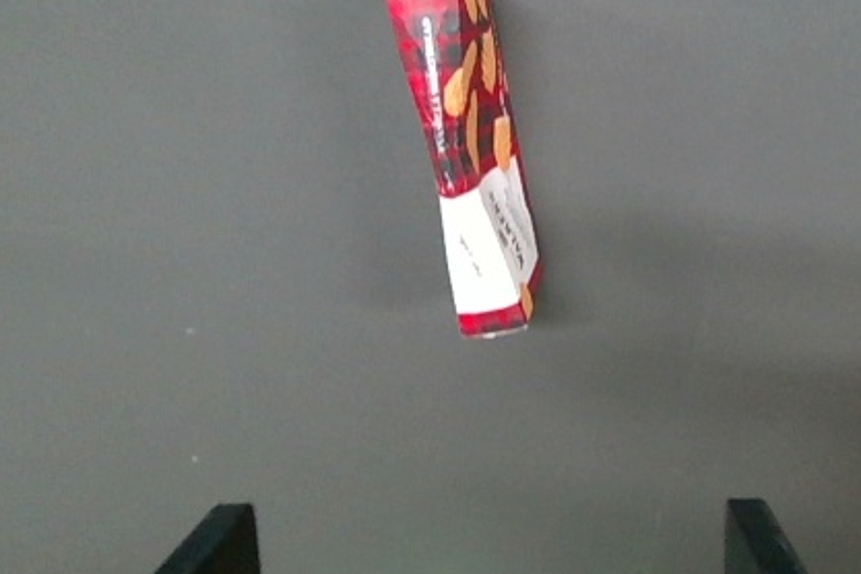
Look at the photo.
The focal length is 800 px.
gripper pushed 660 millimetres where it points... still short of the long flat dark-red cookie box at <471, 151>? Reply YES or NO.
NO
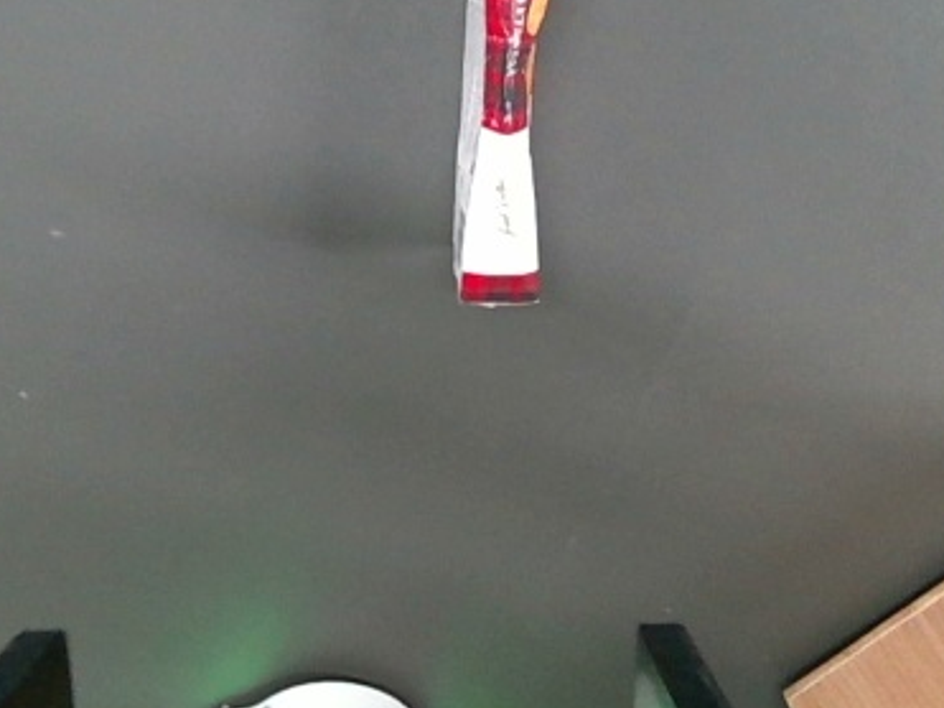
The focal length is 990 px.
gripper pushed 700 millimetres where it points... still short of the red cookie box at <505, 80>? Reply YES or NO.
NO
